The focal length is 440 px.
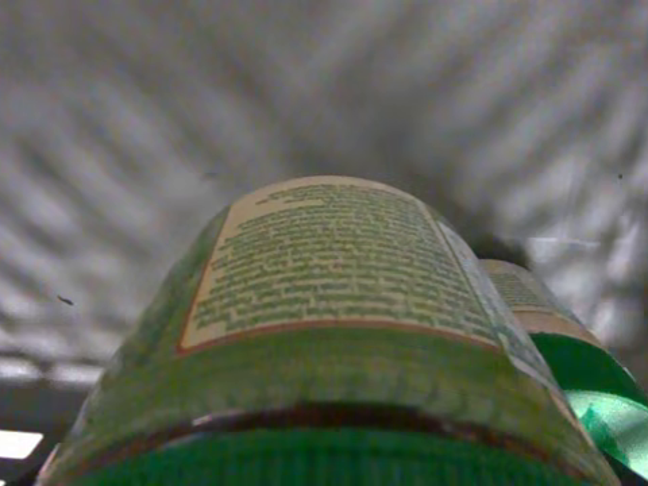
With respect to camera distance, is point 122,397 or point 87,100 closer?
point 122,397

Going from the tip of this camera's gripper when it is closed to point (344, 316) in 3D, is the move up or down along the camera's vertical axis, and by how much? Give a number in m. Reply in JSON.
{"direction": "up", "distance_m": 0.024}

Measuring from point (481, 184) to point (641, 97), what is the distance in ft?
0.201

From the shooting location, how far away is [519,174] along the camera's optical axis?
0.532 ft

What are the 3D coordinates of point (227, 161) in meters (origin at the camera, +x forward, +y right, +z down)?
(0.171, -0.037, -0.032)

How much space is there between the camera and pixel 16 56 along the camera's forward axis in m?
0.164

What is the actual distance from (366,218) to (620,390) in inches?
3.09

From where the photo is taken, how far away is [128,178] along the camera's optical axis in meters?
0.176

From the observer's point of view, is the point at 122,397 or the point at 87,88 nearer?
the point at 122,397

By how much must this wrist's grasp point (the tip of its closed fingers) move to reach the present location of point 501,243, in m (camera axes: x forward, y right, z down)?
(0.077, 0.068, -0.034)

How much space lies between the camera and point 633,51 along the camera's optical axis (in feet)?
0.473

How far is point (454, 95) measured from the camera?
0.155 meters

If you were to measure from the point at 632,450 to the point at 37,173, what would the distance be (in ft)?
0.733

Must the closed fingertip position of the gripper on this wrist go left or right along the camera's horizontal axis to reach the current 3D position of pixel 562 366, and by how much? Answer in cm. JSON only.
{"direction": "right", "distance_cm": 5.8}

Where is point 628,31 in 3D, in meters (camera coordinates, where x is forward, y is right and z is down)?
(0.142, 0.102, -0.071)

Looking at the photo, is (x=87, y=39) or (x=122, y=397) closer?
(x=122, y=397)

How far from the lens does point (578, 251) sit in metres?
0.170

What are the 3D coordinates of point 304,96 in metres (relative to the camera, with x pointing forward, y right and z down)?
(0.160, -0.007, -0.053)

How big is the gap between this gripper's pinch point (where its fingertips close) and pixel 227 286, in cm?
3.8

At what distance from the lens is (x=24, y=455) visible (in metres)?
0.186

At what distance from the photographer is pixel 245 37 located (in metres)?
0.155

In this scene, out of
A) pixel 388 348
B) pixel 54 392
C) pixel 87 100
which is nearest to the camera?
pixel 388 348

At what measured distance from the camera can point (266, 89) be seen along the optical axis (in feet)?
0.526

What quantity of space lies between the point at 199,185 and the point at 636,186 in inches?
6.58

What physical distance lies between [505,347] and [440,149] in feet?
0.352

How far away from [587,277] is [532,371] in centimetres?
12.8

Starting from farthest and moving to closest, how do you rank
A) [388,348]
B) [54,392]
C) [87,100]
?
[54,392] > [87,100] > [388,348]
